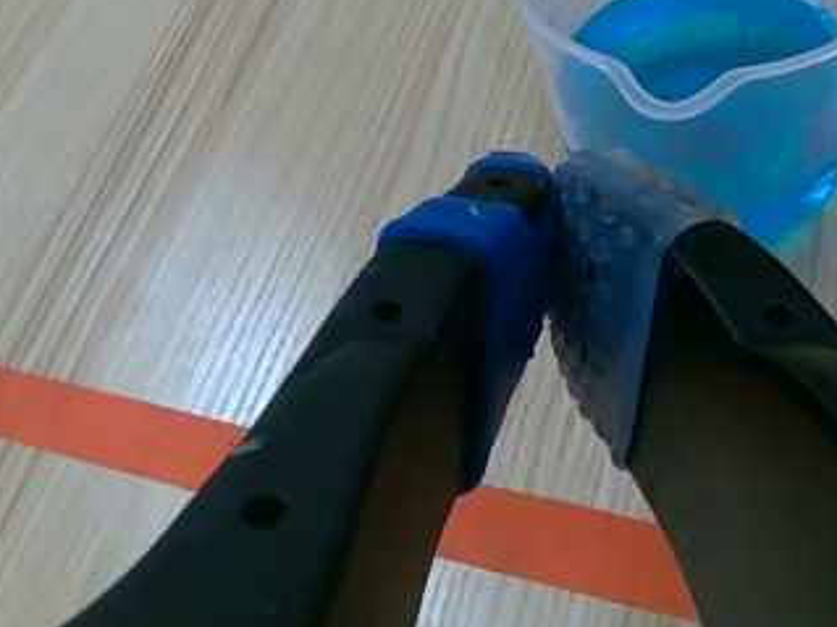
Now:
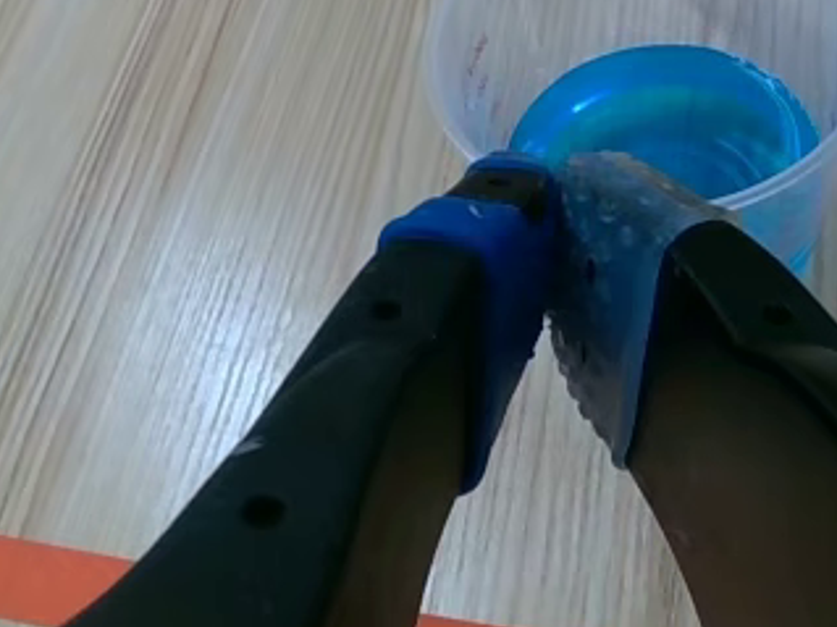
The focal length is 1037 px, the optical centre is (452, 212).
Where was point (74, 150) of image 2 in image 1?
[150, 48]
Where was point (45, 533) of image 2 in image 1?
[93, 380]
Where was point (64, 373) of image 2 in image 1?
[123, 242]
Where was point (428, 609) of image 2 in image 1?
hidden
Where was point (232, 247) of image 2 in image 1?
[291, 142]
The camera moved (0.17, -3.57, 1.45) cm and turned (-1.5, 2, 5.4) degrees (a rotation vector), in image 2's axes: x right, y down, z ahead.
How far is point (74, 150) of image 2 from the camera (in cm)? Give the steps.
In image 1: (150, 48)
Lens distortion: small
Corrected for the turn = (150, 48) rotated by (1.5, -2, -5.4) degrees = (93, 49)
Parallax in y = 49 - 150 = -101 px
Pixels from centre = 49 - 212 = -163 px
Depth = (focal length · move down - pixels from centre · move ahead) / parallax = (1037 · (-3.57) - (-163) · 1.45) / (-101) = (-3702.09 - (-236.35)) / (-101) = -3465.74 / (-101) = 34.3 cm
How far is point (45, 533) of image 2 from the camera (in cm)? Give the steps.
In image 1: (93, 380)
Lens distortion: small
Corrected for the turn = (93, 380) rotated by (1.5, -2, -5.4) degrees = (70, 389)
Parallax in y = 389 - 533 = -144 px
Pixels from centre = 389 - 212 = 177 px
Depth = (focal length · move down - pixels from centre · move ahead) / parallax = (1037 · (-3.57) - 177 · 1.45) / (-144) = (-3702.09 - 256.65) / (-144) = -3958.74 / (-144) = 27.5 cm
